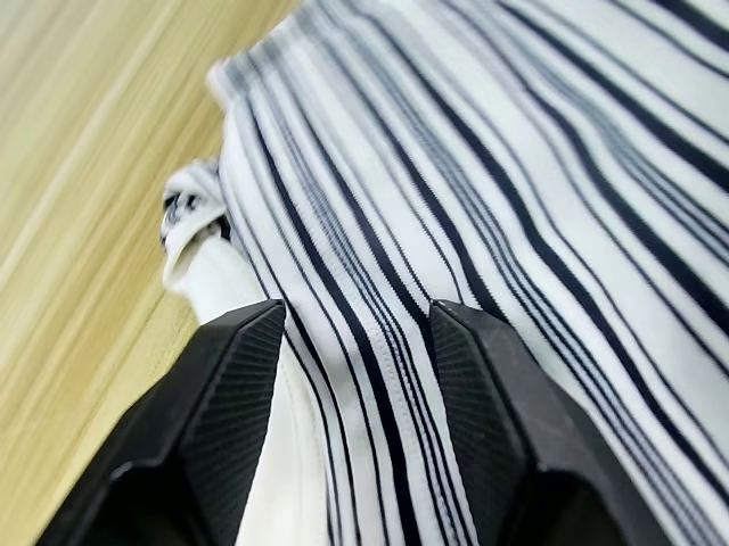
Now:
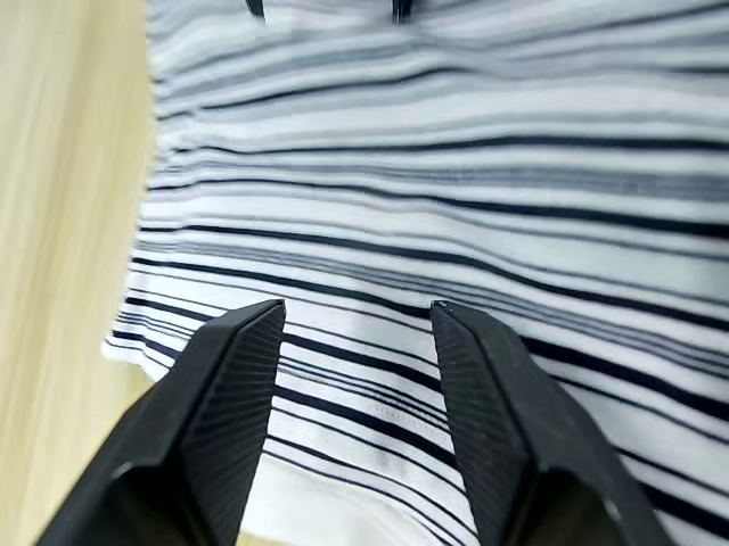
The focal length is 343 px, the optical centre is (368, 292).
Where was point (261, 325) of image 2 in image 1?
on the gripper
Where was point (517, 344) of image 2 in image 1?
on the gripper
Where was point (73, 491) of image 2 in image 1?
on the gripper
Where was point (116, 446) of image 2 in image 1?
on the gripper
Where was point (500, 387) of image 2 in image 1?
on the gripper
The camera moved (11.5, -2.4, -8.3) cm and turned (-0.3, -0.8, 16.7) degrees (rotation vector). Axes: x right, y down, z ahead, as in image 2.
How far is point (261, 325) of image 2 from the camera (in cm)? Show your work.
In image 1: it moves with the camera, so can't triangulate
Depth ≈ 8.2 cm
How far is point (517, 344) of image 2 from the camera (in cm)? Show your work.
In image 1: it moves with the camera, so can't triangulate
Depth ≈ 6.9 cm
